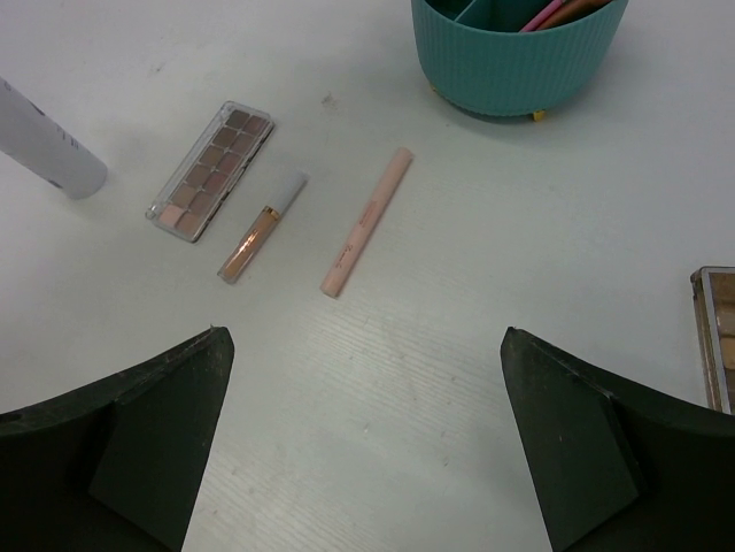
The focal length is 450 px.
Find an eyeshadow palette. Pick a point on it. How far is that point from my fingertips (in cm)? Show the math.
Where the fingertips would meet: at (363, 337), depth: about 14.9 cm
Eyeshadow palette: at (192, 196), depth: about 38.2 cm
Ahead = object depth - fingertip depth = 38.2 - 14.9 = 23.3 cm
Right of the fingertips: about -14.5 cm
Down from the fingertips: about -8.7 cm
Straight-line distance = sqrt(ahead^2 + right^2 + down^2) = sqrt(23.3^2 + (-14.5)^2 + (-8.7)^2) = 28.8 cm
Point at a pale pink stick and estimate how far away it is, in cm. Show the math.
Location: (333, 284)
Edge pixels: (327, 294), (406, 149)
Size in the image = sqrt((406 - 327)^2 + (294 - 149)^2) = 165 px
Physical size: about 13.0 cm
Depth = focal length * physical size / size in the image = 450 * 13.0 / 165 = 35.5 cm
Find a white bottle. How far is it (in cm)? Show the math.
Location: (31, 138)
Edge pixels: (23, 165), (57, 124)
Size in the image = sqrt((57 - 23)^2 + (165 - 124)^2) = 53 px
Physical size: about 4.2 cm
Depth = focal length * physical size / size in the image = 450 * 4.2 / 53 = 35.7 cm
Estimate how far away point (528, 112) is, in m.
0.335
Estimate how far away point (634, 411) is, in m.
0.077
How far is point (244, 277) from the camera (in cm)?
35.0
